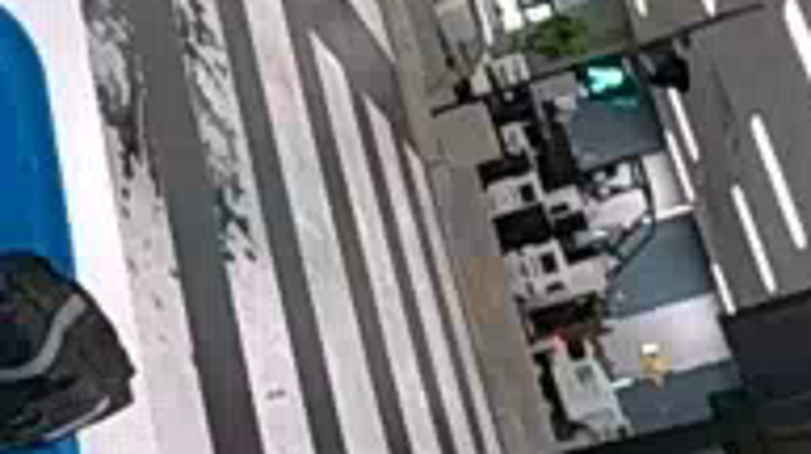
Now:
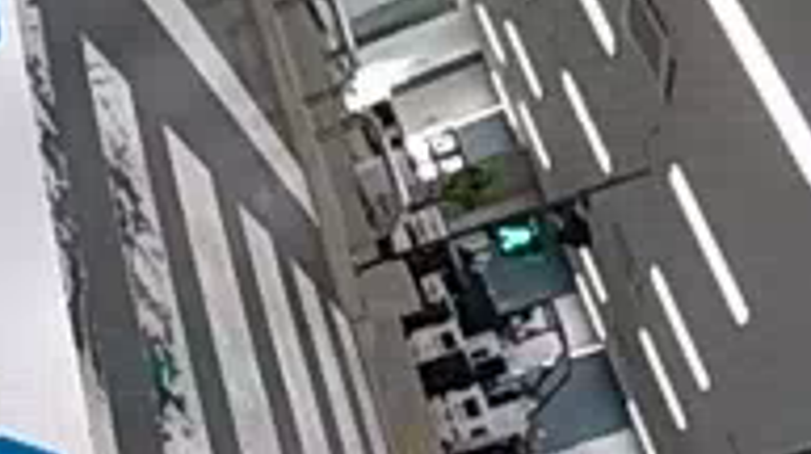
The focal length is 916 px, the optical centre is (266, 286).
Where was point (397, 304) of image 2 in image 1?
[474, 152]
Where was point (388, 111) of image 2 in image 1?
out of view
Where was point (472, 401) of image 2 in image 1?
[549, 256]
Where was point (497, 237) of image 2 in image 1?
[586, 78]
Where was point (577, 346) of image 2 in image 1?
[663, 207]
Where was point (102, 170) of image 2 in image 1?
out of view
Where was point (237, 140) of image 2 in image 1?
out of view
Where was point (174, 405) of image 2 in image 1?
[237, 225]
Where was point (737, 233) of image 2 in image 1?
out of view
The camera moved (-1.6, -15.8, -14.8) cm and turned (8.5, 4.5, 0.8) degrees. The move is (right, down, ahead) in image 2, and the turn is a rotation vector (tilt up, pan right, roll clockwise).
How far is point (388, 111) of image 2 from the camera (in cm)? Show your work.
Match in image 1: out of view, so can't triangulate
Estimated depth: about 776.7 cm
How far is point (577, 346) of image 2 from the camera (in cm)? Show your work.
Match in image 1: (663, 207)
Lens distortion: small
With the camera's turn undone = (663, 207) rotated by (-8.5, -4.5, -0.8) degrees = (579, 339)
Disparity in y = 339 - 346 = -7 px, too small to triangulate
Estimated depth: about 860.8 cm
